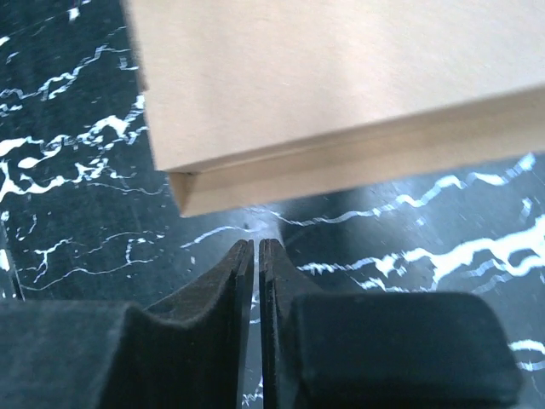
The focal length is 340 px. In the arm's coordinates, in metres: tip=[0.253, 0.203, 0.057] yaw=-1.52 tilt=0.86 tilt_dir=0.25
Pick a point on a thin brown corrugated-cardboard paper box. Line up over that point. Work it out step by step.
Thin brown corrugated-cardboard paper box: pixel (278, 100)
Going straight down, the gripper lands at: (273, 234)
Gap right in the image: about 0.009 m
Gap up in the image: about 0.066 m
Image right, in the arm's axes = (cos(yaw), sin(yaw)) = (cos(-1.52), sin(-1.52)) = (0.051, -0.999)
Image up, in the arm's axes = (-sin(yaw), cos(yaw)) = (0.999, 0.051)
Move = gap right * image right + gap up * image up = 0.009 * (0.051, -0.999) + 0.066 * (0.999, 0.051) = (0.066, -0.006) m
Target = tip + move = (0.253, 0.203) + (0.066, -0.006) = (0.319, 0.197) m
Distance to move = sqrt(0.066^2 + (-0.006)^2) = 0.066 m
Lined up to begin with (within 0.02 m)? 0.066 >= 0.02, so no
